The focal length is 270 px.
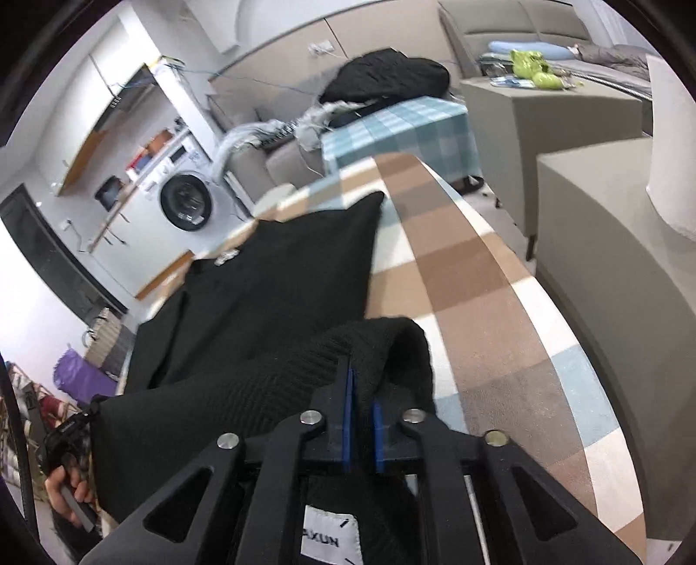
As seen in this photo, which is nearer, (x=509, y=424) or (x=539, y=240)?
(x=509, y=424)

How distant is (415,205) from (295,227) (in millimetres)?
170

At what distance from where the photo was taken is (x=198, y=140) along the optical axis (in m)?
1.316

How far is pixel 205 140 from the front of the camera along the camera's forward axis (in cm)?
133.1

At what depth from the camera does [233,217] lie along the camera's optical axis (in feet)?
5.734

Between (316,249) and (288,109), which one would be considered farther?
(288,109)

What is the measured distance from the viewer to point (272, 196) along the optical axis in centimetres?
139.6

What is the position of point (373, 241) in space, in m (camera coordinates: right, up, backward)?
(0.016, 0.059, -0.275)

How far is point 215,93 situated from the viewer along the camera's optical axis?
1.228 meters

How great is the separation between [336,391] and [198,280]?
1.454 feet

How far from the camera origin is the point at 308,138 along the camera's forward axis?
4.078 feet

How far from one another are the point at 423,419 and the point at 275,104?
227.7 cm

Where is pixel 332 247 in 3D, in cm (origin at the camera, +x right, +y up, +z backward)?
(-2.8, 5.4, -28.5)

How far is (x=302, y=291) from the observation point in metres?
0.260

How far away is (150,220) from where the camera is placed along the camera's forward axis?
1629 millimetres

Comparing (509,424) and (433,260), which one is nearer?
(509,424)

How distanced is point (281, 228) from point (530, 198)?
0.566m

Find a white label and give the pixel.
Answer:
(332,539)
